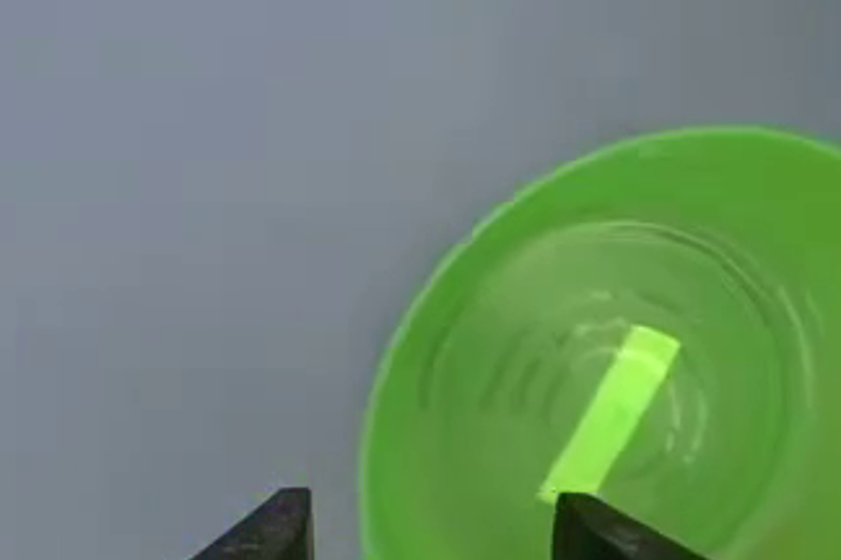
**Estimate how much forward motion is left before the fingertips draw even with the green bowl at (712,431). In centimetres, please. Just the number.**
6.8

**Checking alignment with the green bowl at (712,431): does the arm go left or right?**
right

